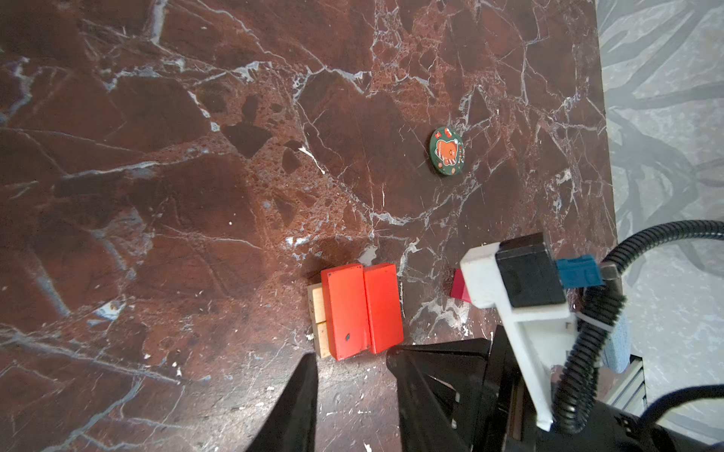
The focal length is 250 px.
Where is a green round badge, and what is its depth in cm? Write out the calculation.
Location: (446, 142)
Edge pixels: (446, 127), (446, 174)
Span in pixels = 174 - 127 = 47 px
Actual span ~ 4.8 cm
Depth = focal length * actual span / span in pixels = 250 * 4.8 / 47 = 25.5 cm
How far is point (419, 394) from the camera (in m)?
0.072
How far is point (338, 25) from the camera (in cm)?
22.0
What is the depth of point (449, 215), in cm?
27.9
